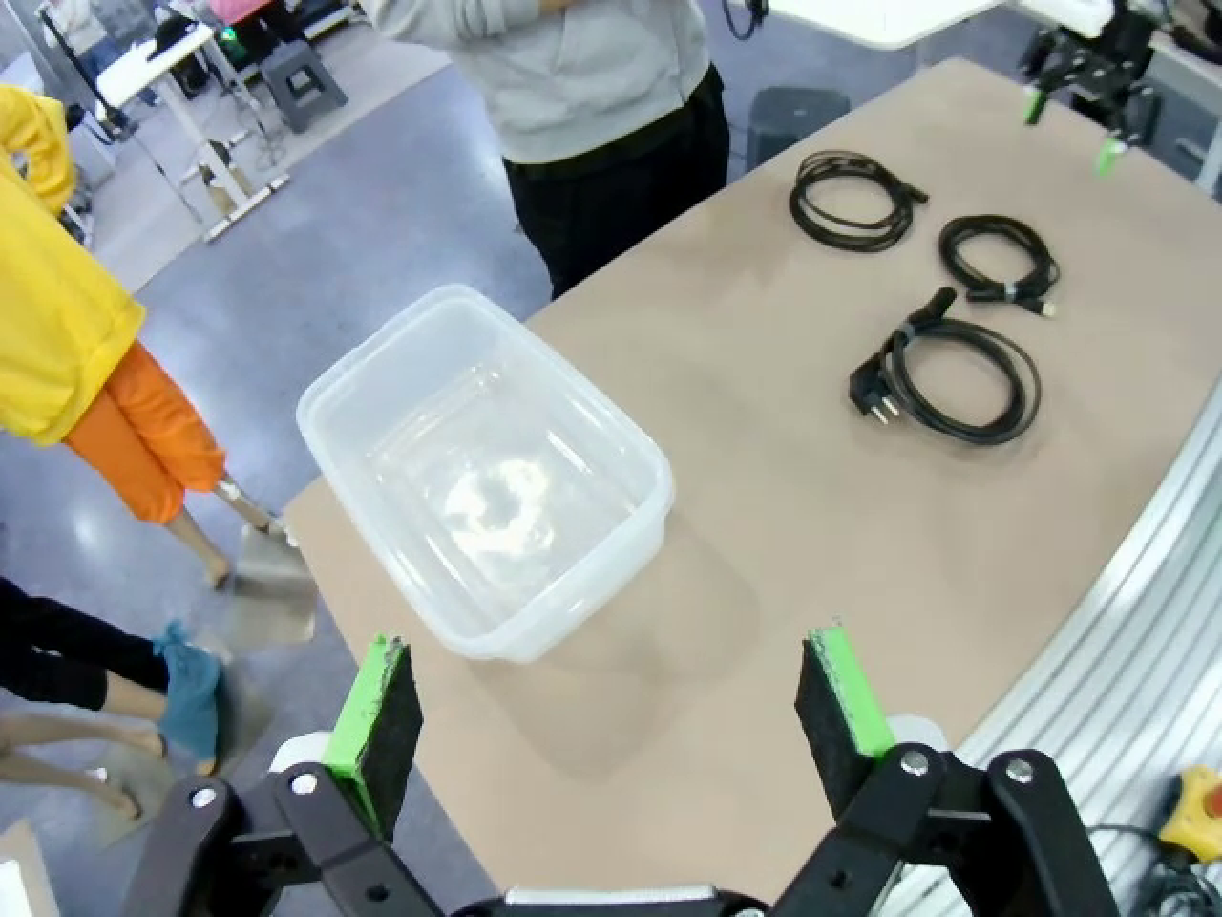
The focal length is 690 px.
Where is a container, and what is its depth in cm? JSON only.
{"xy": [506, 495], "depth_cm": 63.9}
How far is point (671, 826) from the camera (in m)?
0.47
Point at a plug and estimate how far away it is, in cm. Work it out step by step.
Location: (867, 383)
Edges: (862, 366), (879, 421)
Span in pixels = √((879 - 862)² + (421 - 366)²) = 58 px
Physical span ≈ 5.3 cm
Distance from the camera = focal length · physical span / span in pixels = 690 · 5.3 / 58 = 63.1 cm
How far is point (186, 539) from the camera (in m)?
1.60
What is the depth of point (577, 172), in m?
0.91
